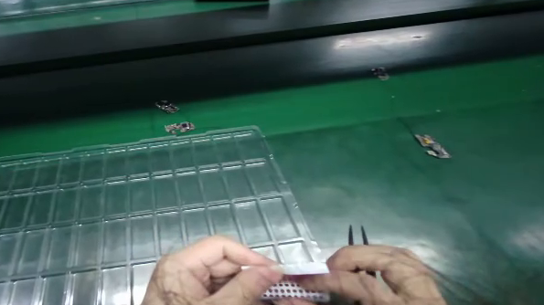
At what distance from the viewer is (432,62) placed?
0.629 metres

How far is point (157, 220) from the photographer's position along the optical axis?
1.163 feet

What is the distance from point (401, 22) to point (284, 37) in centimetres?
29.6

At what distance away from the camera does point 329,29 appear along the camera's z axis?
0.677m

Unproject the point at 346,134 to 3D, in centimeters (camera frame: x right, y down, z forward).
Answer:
(10.5, -4.0, 48.7)

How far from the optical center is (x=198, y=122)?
461 mm

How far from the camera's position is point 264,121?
0.481 metres

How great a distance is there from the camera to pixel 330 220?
1.320ft

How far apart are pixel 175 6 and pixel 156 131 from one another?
55.0 cm

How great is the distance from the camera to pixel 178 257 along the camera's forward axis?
0.219 m

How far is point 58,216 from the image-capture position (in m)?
0.336

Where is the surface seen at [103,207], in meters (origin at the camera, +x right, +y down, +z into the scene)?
(-0.203, 0.094, 0.352)

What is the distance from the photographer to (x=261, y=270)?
0.790ft

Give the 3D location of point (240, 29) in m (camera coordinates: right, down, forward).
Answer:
(-0.069, -0.446, 0.737)
